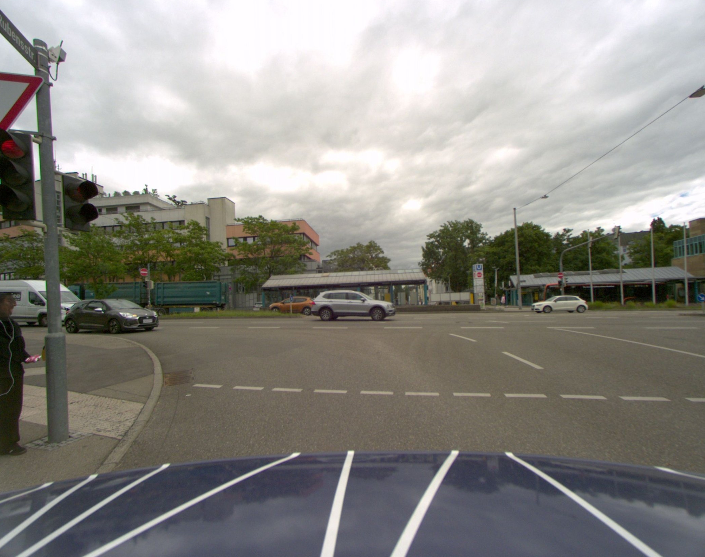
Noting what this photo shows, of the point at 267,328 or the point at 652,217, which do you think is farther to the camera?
the point at 652,217

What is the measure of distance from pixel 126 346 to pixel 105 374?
356 centimetres

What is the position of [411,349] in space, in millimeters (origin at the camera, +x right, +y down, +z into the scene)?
(1539, 1859, 7951)

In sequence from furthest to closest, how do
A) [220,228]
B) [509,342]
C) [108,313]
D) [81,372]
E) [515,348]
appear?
1. [220,228]
2. [108,313]
3. [509,342]
4. [515,348]
5. [81,372]

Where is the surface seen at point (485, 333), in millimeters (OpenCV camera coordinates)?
(4408, 1838, 10114)

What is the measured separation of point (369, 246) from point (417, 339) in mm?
35427

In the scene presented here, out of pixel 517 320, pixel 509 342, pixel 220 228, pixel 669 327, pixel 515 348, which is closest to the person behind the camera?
pixel 515 348

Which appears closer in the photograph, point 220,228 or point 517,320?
point 517,320

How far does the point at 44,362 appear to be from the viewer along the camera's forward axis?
3.11 meters

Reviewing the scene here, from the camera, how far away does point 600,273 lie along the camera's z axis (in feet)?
138

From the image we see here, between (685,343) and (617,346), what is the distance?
1.61 meters

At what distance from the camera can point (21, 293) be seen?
17.2m

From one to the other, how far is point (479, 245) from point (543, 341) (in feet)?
223

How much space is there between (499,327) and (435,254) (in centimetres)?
6608

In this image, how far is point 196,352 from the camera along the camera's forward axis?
338 inches

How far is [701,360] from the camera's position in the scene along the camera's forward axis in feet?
18.9

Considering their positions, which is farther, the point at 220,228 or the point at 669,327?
the point at 220,228

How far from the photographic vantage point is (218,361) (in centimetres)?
742

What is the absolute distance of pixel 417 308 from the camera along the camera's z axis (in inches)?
1232

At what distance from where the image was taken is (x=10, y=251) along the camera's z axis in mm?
49105

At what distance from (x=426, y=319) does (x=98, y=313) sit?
14.8 m

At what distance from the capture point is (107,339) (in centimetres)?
1150

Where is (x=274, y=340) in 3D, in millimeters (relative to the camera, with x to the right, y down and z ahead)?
(-2599, 2105, 10244)
